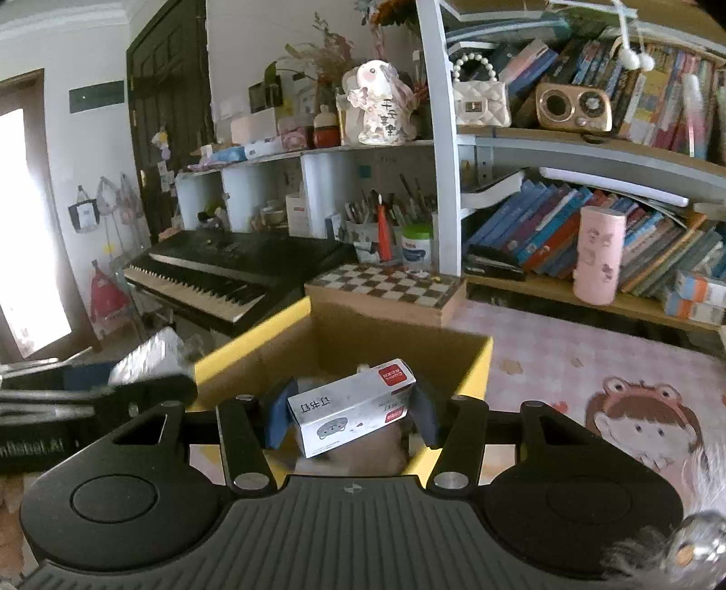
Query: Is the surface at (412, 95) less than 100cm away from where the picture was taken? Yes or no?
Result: yes
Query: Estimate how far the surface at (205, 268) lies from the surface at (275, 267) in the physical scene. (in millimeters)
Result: ~268mm
